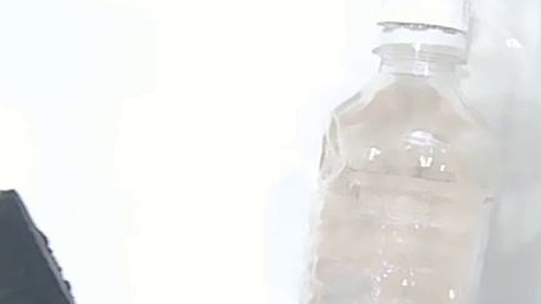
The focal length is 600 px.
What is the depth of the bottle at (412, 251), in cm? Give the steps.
True span ≈ 5.6 cm
Edge pixels: (312, 238), (481, 260)
Span in pixels = √((481 − 312)² + (260 − 238)²) = 170 px
Distance from the camera = focal length × true span / span in pixels = 600 × 5.6 / 170 = 19.8 cm
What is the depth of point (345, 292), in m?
0.192
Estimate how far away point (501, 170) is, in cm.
23.8
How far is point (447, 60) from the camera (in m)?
0.186
